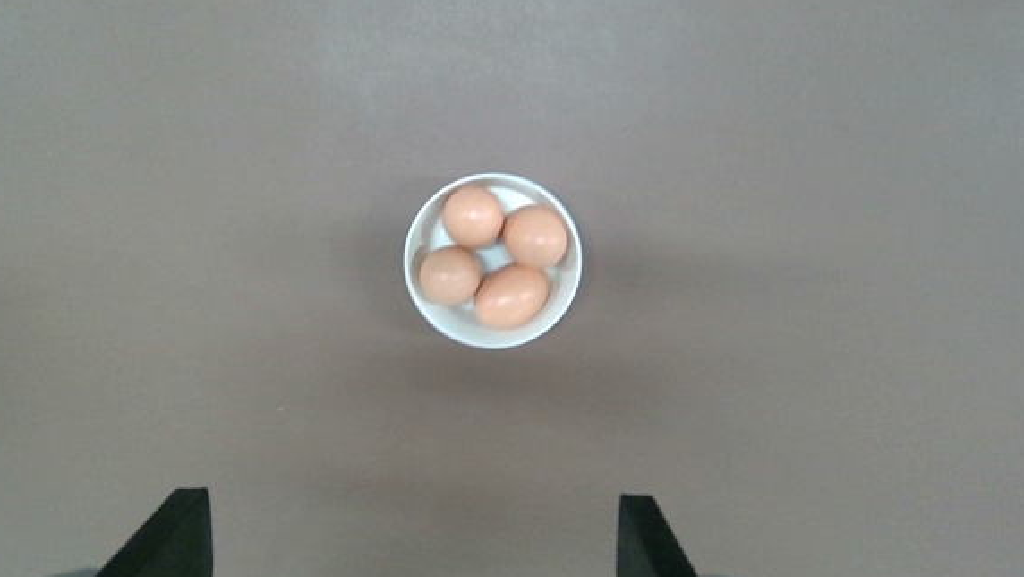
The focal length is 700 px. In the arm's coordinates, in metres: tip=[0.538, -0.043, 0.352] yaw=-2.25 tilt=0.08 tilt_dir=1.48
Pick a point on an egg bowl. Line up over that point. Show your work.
Egg bowl: pixel (455, 323)
Where the gripper would land: (477, 268)
Offset right in the picture ≈ -0.016 m
Offset up in the picture ≈ -0.040 m
Picture right, in the arm's axes = (cos(yaw), sin(yaw)) = (cos(-2.25), sin(-2.25)) = (-0.628, -0.778)
Picture up, in the arm's axes = (-sin(yaw), cos(yaw)) = (0.778, -0.628)
Move = offset right × picture right + offset up × picture up = -0.016 × (-0.628, -0.778) + (-0.040) × (0.778, -0.628) = (-0.021, 0.038) m
New position = tip + move = (0.538, -0.043) + (-0.021, 0.038) = (0.517, -0.005) m
Length of the move = √((-0.021)² + 0.038²) = 0.043 m
Lined up before the move (within 0.02 m)? 0.043 ≥ 0.02, so no
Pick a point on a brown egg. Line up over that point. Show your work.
Brown egg: pixel (511, 296)
Where the gripper would land: (477, 268)
Offset right in the picture ≈ 0.022 m
Offset up in the picture ≈ -0.018 m
Picture right, in the arm's axes = (cos(yaw), sin(yaw)) = (cos(-2.25), sin(-2.25)) = (-0.628, -0.778)
Picture up, in the arm's axes = (-sin(yaw), cos(yaw)) = (0.778, -0.628)
Move = offset right × picture right + offset up × picture up = 0.022 × (-0.628, -0.778) + (-0.018) × (0.778, -0.628) = (-0.028, -0.006) m
New position = tip + move = (0.538, -0.043) + (-0.028, -0.006) = (0.510, -0.049) m
Length of the move = √((-0.028)² + (-0.006)²) = 0.029 m
Lined up before the move (within 0.02 m)? 0.029 ≥ 0.02, so no
